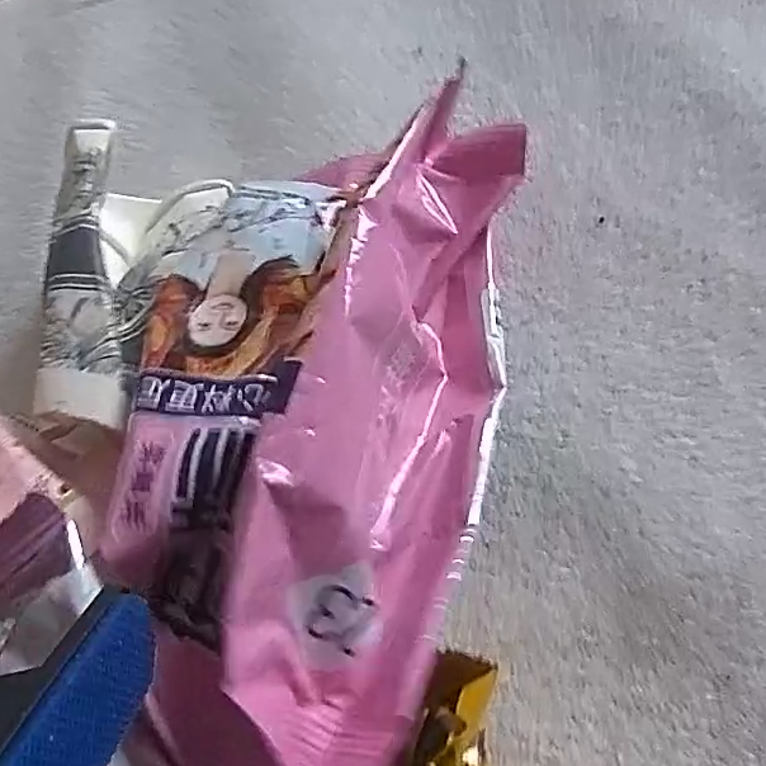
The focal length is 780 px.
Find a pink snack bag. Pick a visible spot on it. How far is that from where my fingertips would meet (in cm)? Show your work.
Where the fingertips would meet: pixel (472, 597), depth: about 12.9 cm
Pink snack bag: pixel (298, 487), depth: about 11.3 cm
Forward = object depth - fingertip depth = 11.3 - 12.9 = -1.6 cm
Right of the fingertips: about -2.6 cm
Down from the fingertips: about -2.1 cm
Straight-line distance = sqrt(forward^2 + right^2 + down^2) = sqrt((-1.6)^2 + (-2.6)^2 + (-2.1)^2) = 3.7 cm
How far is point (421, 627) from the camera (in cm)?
11.8
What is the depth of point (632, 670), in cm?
14.1
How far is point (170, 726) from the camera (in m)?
0.106
